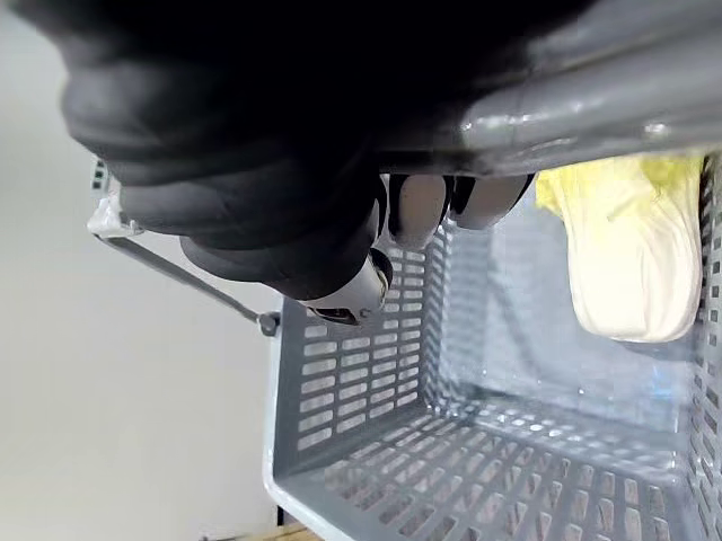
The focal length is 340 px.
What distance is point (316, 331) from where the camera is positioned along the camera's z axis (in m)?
0.281

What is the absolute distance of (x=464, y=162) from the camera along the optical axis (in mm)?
65

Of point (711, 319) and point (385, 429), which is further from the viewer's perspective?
point (385, 429)

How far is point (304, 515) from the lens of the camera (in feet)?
0.753

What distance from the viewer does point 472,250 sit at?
1.127ft

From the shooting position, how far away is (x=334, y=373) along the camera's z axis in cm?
29.4

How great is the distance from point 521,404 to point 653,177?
0.200 m

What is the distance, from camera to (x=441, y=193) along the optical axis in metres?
0.088

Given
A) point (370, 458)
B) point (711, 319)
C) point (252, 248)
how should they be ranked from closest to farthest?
1. point (252, 248)
2. point (711, 319)
3. point (370, 458)

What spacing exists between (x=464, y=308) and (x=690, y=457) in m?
0.190

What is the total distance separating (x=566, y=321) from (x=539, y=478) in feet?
0.406

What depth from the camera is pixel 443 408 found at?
34.7 cm

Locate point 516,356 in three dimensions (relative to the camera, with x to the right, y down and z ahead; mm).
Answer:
(149, 67, 307)

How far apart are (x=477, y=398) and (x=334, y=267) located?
0.306m

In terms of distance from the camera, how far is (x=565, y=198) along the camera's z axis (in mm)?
242

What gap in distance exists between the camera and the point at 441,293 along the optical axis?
1.184 ft

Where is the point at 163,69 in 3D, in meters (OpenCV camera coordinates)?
(-0.023, -0.026, 0.041)

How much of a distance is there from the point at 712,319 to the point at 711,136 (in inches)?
9.03

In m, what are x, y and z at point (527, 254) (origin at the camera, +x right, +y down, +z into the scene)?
(0.158, -0.025, 0.305)

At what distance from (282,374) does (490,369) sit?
0.194 m

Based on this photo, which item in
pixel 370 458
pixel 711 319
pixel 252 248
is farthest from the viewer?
pixel 370 458

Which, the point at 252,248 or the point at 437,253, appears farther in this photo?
the point at 437,253
